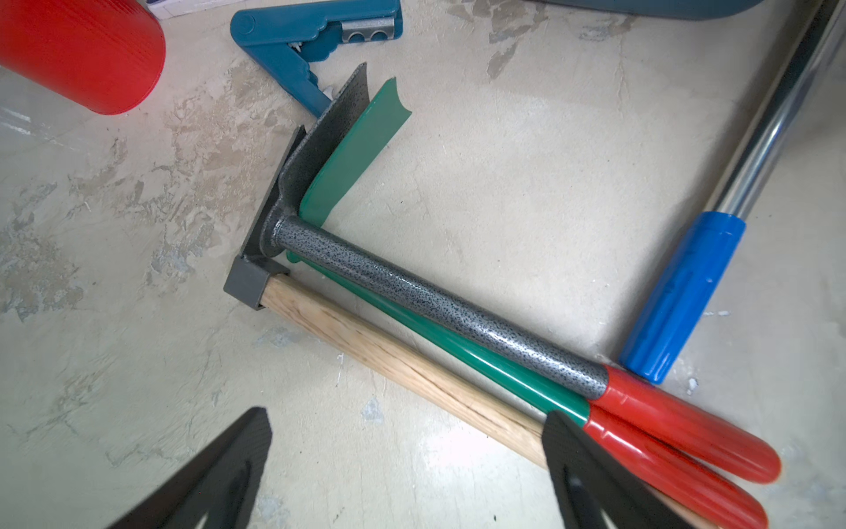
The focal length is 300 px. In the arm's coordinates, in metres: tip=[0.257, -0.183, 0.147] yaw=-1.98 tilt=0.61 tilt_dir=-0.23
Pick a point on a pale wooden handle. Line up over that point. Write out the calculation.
Pale wooden handle: pixel (336, 325)
Where the gripper would land: (432, 352)
Gap right in the image ≈ -0.066 m
Gap up in the image ≈ 0.021 m
Image right, in the arm's axes = (cos(yaw), sin(yaw)) = (cos(-1.98), sin(-1.98)) = (-0.398, -0.917)
Image up, in the arm's axes = (-sin(yaw), cos(yaw)) = (0.917, -0.398)
Move = gap right × image right + gap up × image up = -0.066 × (-0.398, -0.917) + 0.021 × (0.917, -0.398) = (0.046, 0.052) m
New position = tip + move = (0.257, -0.183) + (0.046, 0.052) = (0.303, -0.131) m
Distance to move = √(0.046² + 0.052²) = 0.069 m
Already lined up (within 0.02 m)? 0.069 ≥ 0.02, so no
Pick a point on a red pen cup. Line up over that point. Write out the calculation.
Red pen cup: pixel (86, 46)
Where the gripper would land: (432, 352)
Gap right in the image ≈ -0.256 m
Gap up in the image ≈ 0.216 m
Image right, in the arm's axes = (cos(yaw), sin(yaw)) = (cos(-1.98), sin(-1.98)) = (-0.398, -0.917)
Image up, in the arm's axes = (-sin(yaw), cos(yaw)) = (0.917, -0.398)
Move = gap right × image right + gap up × image up = -0.256 × (-0.398, -0.917) + 0.216 × (0.917, -0.398) = (0.300, 0.149) m
New position = tip + move = (0.257, -0.183) + (0.300, 0.149) = (0.557, -0.034) m
Distance to move = √(0.300² + 0.149²) = 0.335 m
Already lined up (within 0.02 m)? 0.335 ≥ 0.02, so no
